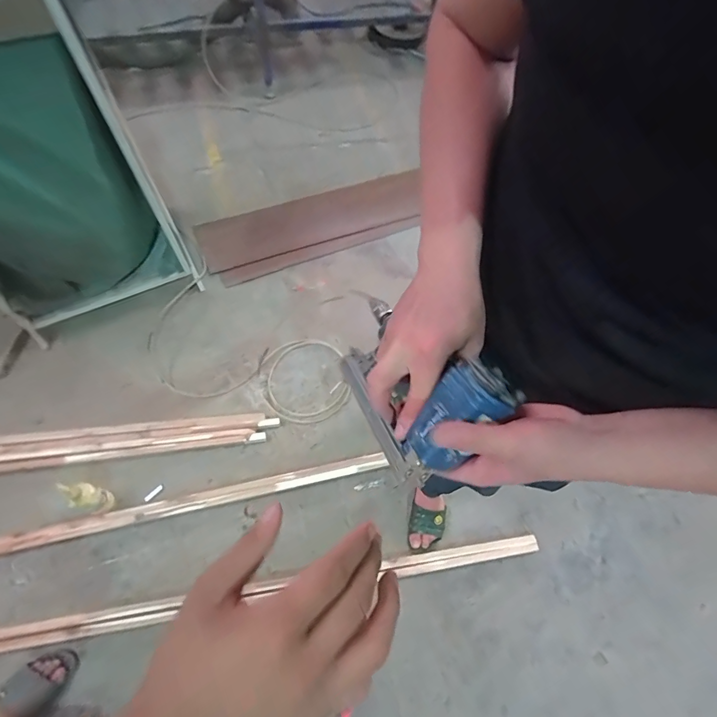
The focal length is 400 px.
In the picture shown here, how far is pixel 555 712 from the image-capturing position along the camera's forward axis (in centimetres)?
103.1

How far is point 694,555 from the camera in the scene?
1.20 metres

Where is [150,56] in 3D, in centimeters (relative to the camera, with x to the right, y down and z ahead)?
(-113.1, -164.1, 218.4)

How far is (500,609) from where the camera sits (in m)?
1.09

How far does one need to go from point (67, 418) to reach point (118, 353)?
0.823ft

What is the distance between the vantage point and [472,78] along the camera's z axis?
36.3 cm

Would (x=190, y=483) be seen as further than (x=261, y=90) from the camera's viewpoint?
No

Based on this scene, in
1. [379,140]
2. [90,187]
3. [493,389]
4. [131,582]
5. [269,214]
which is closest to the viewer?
[493,389]

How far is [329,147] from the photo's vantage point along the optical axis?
6.561ft

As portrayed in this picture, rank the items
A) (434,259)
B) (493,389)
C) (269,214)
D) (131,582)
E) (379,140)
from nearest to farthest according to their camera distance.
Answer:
(493,389)
(434,259)
(131,582)
(269,214)
(379,140)

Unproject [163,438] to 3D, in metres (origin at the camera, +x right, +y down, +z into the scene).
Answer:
(-0.612, 0.250, 1.260)

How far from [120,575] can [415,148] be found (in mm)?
2186

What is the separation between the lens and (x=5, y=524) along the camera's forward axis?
1178mm

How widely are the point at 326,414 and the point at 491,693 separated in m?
0.86

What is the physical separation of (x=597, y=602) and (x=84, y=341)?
1.79 meters

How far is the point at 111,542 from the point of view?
113.1 centimetres

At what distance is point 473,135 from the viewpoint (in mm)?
370

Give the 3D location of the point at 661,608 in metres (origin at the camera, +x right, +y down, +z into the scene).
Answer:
(0.863, 0.711, 1.144)

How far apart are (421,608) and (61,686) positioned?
0.90m

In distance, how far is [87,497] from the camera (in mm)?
1078

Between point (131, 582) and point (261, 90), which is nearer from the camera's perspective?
point (131, 582)

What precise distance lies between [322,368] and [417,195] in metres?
0.94

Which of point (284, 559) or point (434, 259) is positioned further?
point (284, 559)
